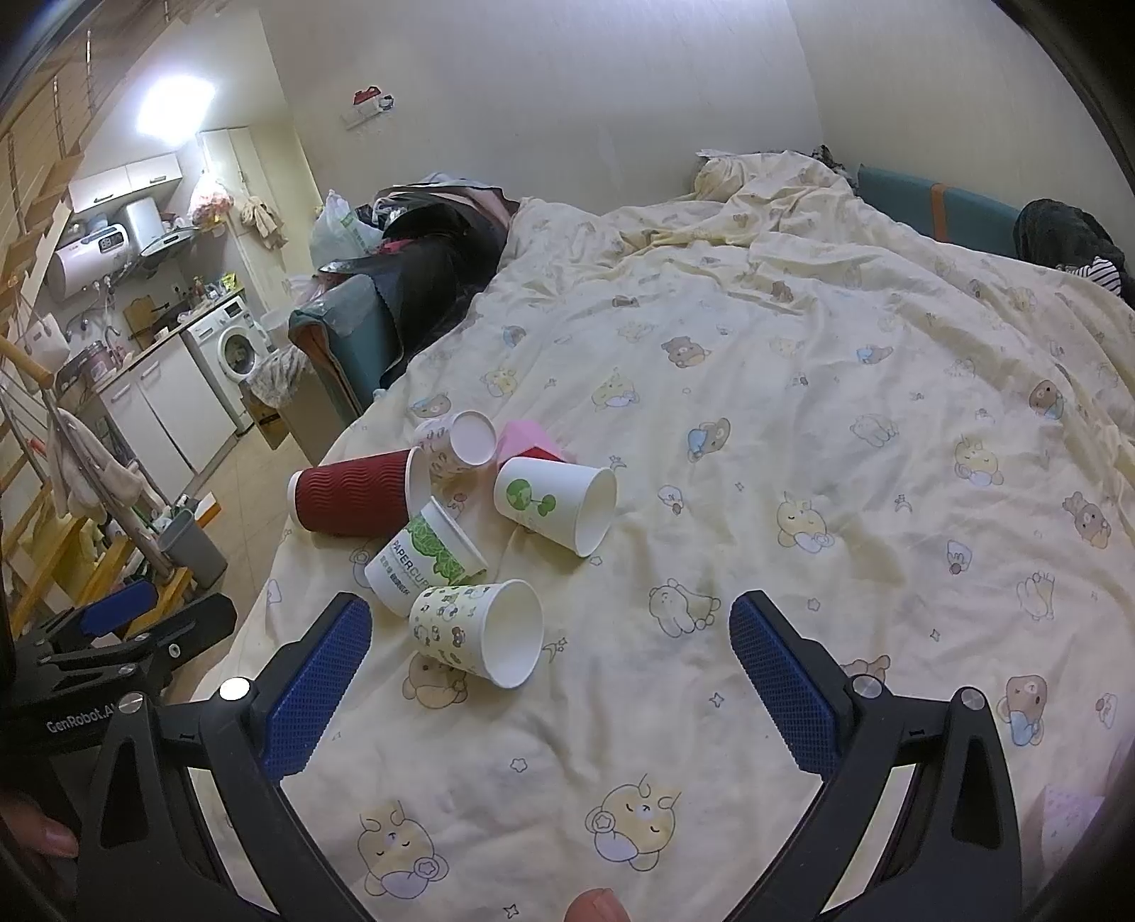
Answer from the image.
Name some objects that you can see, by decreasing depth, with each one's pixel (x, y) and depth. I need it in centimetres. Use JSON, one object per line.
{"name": "white washing machine", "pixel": [227, 344], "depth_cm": 217.6}
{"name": "gray trash bin", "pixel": [183, 540], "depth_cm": 111.7}
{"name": "white plastic bag", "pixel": [338, 233], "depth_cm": 101.4}
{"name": "white plastic bag", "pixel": [300, 289], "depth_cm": 90.2}
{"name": "white paper cup", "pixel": [454, 444], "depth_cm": 39.1}
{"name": "red ribbed paper cup", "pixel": [373, 497], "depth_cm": 35.1}
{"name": "white paper cup", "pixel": [431, 550], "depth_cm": 31.2}
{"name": "white paper cup", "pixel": [572, 506], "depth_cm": 30.9}
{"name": "white paper cup", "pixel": [460, 637], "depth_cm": 24.7}

